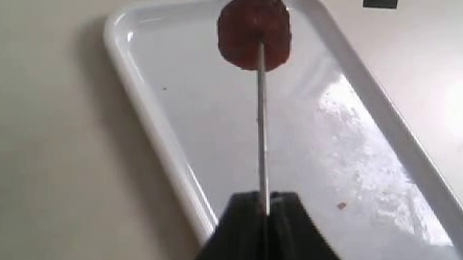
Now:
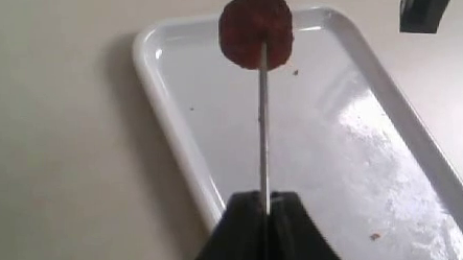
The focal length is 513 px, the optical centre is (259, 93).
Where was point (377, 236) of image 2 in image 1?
[344, 205]
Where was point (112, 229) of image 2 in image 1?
[88, 205]
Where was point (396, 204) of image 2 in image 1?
[363, 175]
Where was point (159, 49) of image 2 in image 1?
[130, 31]
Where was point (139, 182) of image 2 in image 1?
[114, 160]
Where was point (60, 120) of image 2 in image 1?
[34, 103]
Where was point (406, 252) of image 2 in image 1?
[371, 219]
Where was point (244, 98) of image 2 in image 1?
[215, 78]
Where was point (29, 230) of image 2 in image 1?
[8, 207]
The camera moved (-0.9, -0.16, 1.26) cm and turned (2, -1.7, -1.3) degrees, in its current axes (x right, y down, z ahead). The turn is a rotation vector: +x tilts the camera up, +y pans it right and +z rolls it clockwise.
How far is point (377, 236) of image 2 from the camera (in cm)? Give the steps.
In image 1: (344, 205)
Lens distortion: small
Without the rotation = (344, 205) rotated by (-2, 1.7, 1.3) degrees = (358, 227)
Shift in x = 358 - 377 = -19 px
Pixels from centre = 358 - 259 = 99 px
Depth = (focal length · move right - pixels from centre · move ahead) / shift = (513 · (-0.9) - 99 · 1.26) / (-19) = (-461.7 - 124.74) / (-19) = -586.44 / (-19) = 30.9 cm
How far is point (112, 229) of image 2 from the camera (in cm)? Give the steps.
In image 1: (88, 205)
Lens distortion: small
Without the rotation = (88, 205) rotated by (-2, 1.7, 1.3) degrees = (101, 219)
Shift in x = 101 - 112 = -11 px
Pixels from centre = 101 - 259 = -158 px
Depth = (focal length · move right - pixels from centre · move ahead) / shift = (513 · (-0.9) - (-158) · 1.26) / (-11) = (-461.7 - (-199.08)) / (-11) = -262.62 / (-11) = 23.9 cm
